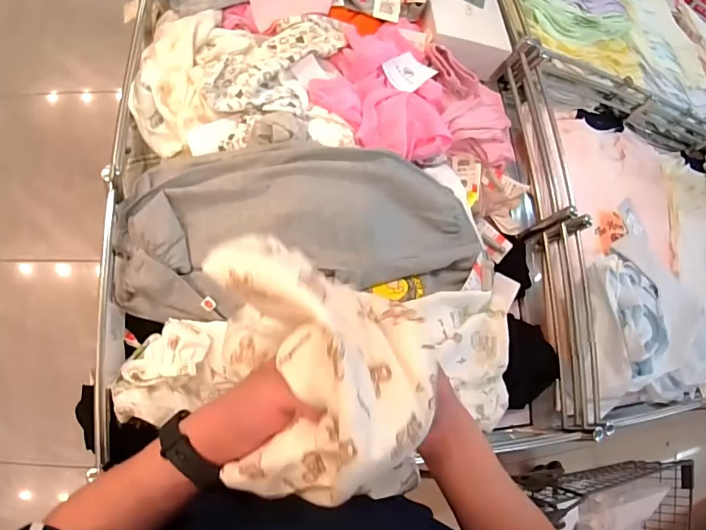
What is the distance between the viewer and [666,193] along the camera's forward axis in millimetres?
1136

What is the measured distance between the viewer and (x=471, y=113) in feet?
2.949

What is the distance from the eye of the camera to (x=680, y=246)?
3.680 ft

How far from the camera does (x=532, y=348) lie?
837 mm

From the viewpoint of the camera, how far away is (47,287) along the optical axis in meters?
1.251

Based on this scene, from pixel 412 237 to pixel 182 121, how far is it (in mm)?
366

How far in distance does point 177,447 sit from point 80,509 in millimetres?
101

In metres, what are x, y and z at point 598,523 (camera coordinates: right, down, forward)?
(0.673, 0.667, 1.083)

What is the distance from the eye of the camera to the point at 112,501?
1.016ft

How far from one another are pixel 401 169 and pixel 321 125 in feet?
0.457

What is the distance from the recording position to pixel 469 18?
0.905 meters

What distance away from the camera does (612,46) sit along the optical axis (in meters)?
1.082

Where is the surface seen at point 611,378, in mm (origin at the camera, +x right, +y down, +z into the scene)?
(486, 202, 822)

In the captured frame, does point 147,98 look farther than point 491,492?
Yes

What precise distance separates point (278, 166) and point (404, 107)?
24.7 cm

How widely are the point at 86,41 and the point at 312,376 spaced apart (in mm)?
1932

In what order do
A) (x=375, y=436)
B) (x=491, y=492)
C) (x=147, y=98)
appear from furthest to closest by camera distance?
(x=147, y=98)
(x=491, y=492)
(x=375, y=436)

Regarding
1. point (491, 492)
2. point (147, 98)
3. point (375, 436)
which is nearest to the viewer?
point (375, 436)

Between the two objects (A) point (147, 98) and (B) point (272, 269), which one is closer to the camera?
(B) point (272, 269)

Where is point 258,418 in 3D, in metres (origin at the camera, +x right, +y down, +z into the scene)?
(-0.059, 0.097, 0.303)

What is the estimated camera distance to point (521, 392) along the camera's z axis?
0.832 meters

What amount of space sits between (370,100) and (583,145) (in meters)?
0.592
